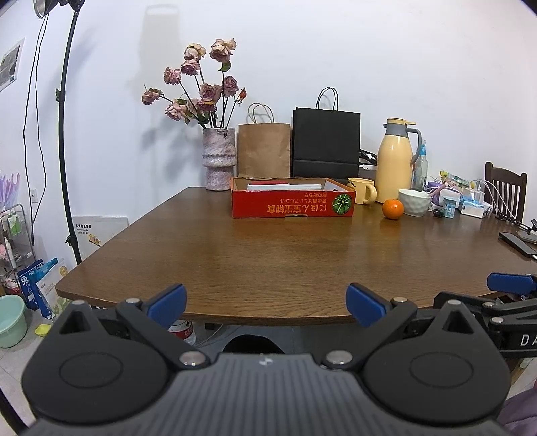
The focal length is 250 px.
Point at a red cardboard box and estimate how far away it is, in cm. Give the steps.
Location: (334, 200)
Edges: (231, 197), (355, 197)
Size in pixels = 355 - 231 = 124 px
True size: about 32.3 cm
Depth = focal length * true size / size in pixels = 250 * 32.3 / 124 = 65.1 cm
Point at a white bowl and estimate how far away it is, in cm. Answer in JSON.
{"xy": [416, 202], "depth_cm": 65.8}
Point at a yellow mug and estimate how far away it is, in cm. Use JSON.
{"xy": [366, 193], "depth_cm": 78.2}
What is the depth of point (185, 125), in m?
0.96
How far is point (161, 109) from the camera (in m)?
0.94
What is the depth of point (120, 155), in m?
1.00
